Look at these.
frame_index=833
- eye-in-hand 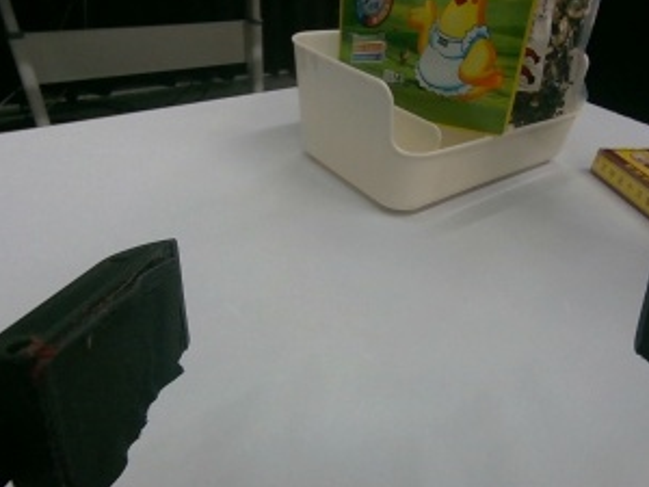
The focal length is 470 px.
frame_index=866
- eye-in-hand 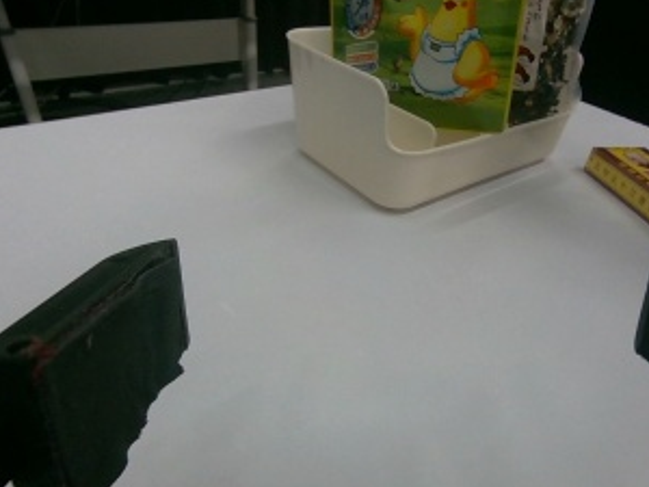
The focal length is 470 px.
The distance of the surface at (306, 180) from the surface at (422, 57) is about 12.2 centimetres.
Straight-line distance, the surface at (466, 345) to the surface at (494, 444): 5.5 centimetres.
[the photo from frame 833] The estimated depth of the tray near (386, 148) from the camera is 30.0 centimetres.
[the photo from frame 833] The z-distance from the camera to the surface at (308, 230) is 31.0 centimetres.
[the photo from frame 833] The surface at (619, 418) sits 20.2 centimetres from the camera.
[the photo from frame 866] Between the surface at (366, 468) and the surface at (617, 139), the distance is 46.6 centimetres.
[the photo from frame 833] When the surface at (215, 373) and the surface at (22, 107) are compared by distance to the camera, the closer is the surface at (215, 373).
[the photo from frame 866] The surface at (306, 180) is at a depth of 36.1 centimetres.
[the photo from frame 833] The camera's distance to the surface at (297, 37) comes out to 35.0 centimetres.
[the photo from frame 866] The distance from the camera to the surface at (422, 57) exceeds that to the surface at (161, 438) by 13.1 centimetres.
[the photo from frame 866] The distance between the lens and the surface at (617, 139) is 47.7 centimetres.
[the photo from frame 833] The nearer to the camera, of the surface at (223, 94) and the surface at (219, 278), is the surface at (219, 278).
